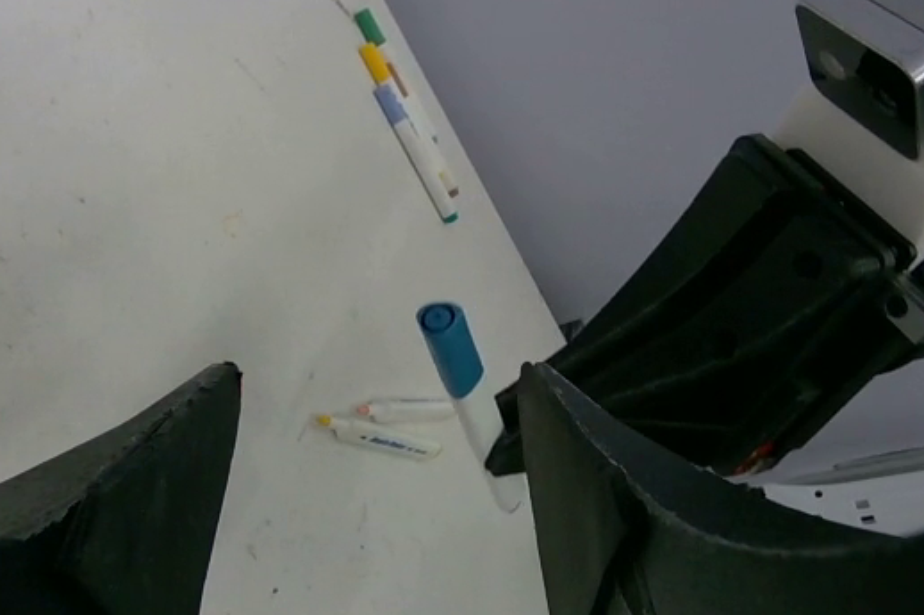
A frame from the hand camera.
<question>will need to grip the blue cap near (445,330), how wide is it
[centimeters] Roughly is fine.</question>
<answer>1 cm.</answer>
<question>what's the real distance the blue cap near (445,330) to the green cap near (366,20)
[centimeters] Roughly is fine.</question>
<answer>43 cm.</answer>
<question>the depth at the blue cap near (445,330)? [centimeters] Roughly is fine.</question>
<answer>17 cm.</answer>
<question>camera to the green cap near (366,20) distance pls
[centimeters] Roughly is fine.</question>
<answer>55 cm.</answer>
